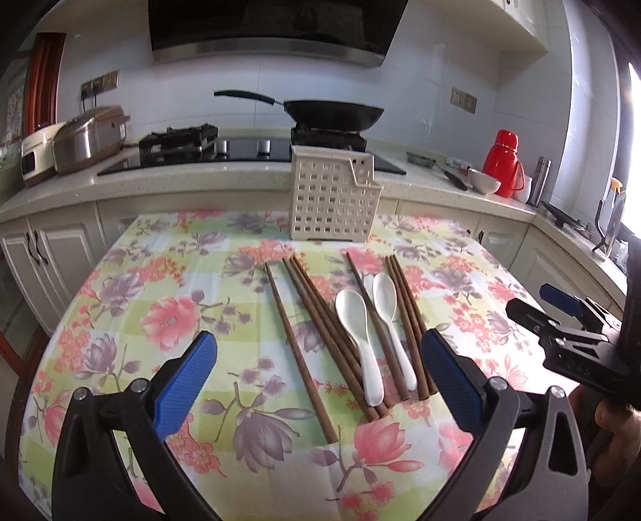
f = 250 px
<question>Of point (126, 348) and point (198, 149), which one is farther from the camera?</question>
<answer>point (198, 149)</answer>
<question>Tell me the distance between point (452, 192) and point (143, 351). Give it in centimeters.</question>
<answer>65.8cm</answer>
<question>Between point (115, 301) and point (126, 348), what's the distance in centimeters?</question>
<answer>8.9cm</answer>
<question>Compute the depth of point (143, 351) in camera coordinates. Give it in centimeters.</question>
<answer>19.8cm</answer>
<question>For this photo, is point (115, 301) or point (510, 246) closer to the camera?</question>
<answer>point (115, 301)</answer>
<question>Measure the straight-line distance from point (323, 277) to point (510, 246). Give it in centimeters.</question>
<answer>79.6cm</answer>
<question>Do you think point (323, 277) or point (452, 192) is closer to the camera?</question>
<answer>point (323, 277)</answer>
